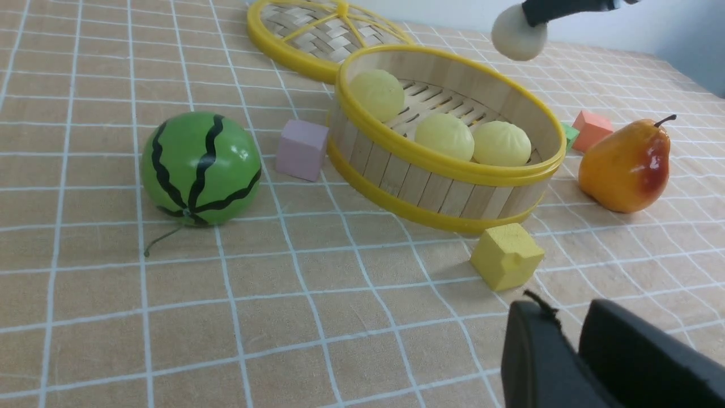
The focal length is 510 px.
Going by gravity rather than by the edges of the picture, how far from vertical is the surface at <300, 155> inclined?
1°
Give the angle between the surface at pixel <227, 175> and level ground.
55°
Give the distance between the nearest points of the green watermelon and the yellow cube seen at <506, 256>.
17 centimetres
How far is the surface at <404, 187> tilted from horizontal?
89°
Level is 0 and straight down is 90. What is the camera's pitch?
38°
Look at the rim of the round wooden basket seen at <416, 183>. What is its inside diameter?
21 centimetres
